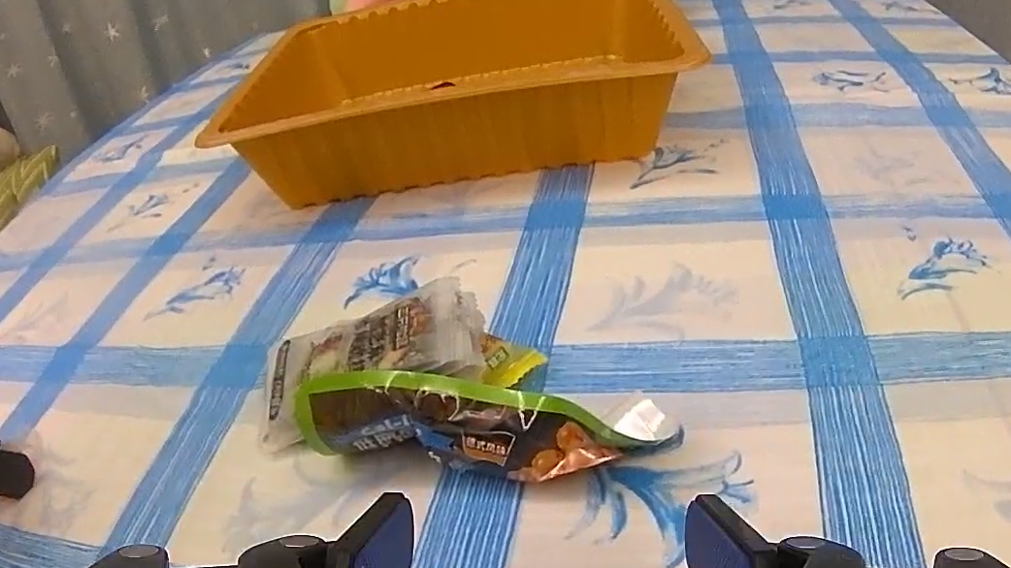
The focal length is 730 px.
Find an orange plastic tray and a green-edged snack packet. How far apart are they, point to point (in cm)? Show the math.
Orange plastic tray: at (586, 95), depth ≈ 34.9 cm
Green-edged snack packet: at (521, 436), depth ≈ 20.7 cm
Difference across the image ≈ 15.1 cm
Depth difference = 34.9 - 20.7 = 14.2 cm
Straight-line distance = sqrt(difference across the image^2 + depth difference^2) = sqrt(15.1^2 + 14.2^2) = 20.7 cm
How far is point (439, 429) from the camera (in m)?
0.211
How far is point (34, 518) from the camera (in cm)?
22.9
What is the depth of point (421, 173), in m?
0.386
